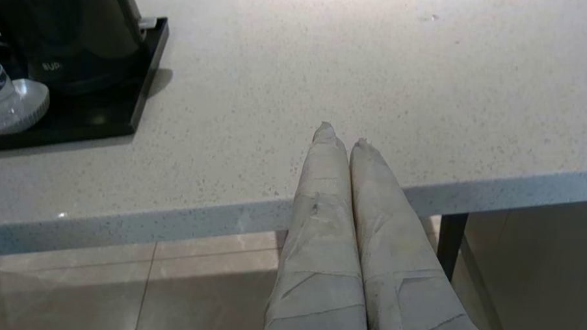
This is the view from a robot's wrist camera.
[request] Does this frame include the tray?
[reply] Yes
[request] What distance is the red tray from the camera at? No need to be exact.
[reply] Red tray not visible
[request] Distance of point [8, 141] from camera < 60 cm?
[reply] Yes
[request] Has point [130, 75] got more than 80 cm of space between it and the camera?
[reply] No
